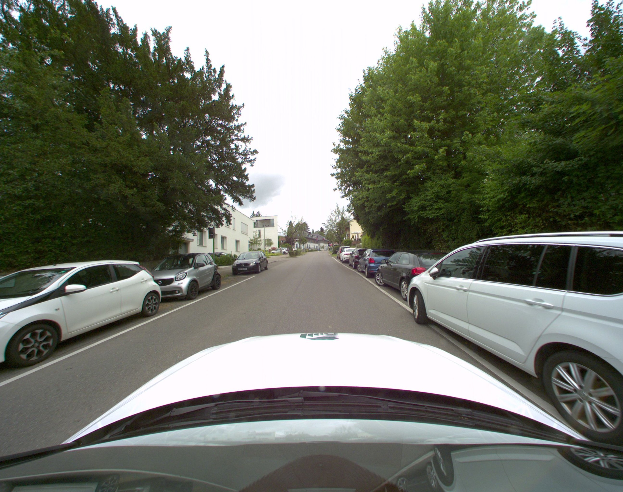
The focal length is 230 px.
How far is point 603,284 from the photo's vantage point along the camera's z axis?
1.78 metres

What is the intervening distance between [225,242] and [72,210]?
2456 centimetres

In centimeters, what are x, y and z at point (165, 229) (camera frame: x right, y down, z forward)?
(-992, -98, 1542)

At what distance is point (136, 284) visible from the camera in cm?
540

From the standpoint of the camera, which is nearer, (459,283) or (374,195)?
(459,283)

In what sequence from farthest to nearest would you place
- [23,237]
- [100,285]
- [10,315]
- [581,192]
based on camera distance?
[23,237], [581,192], [100,285], [10,315]

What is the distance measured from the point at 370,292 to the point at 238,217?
1414 inches

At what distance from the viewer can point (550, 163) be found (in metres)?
5.39

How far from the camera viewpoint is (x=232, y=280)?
1167cm

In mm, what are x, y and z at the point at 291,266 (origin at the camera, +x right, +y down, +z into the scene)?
(-1971, 1755, 18803)

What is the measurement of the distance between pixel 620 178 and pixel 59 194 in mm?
14255

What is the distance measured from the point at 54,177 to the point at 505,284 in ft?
32.4

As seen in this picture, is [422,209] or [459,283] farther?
[422,209]

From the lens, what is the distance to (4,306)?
3.24 metres

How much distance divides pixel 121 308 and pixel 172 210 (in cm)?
625

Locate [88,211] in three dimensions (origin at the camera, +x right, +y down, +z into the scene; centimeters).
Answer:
(-926, -134, 949)

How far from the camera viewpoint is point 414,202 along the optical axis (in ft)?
37.8

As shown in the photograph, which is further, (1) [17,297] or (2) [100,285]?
(2) [100,285]

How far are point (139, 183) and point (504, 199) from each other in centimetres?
1178

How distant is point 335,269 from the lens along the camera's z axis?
15521mm

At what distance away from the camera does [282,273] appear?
14155 millimetres

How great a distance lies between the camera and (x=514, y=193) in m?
6.62

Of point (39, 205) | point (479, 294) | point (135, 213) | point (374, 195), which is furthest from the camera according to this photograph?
point (374, 195)
